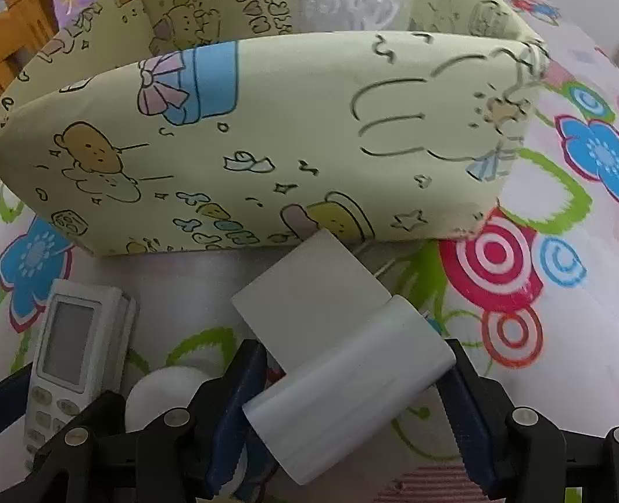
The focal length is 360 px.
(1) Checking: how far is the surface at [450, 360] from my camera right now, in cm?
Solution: 8.9 centimetres
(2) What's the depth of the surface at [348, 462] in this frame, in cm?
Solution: 11.6 centimetres
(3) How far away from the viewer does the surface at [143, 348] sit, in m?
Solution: 0.146 metres
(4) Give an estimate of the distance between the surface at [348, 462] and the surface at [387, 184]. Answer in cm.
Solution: 10.1 centimetres
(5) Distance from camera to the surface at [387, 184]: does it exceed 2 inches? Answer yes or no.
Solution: yes
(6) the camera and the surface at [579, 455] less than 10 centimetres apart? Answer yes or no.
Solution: yes
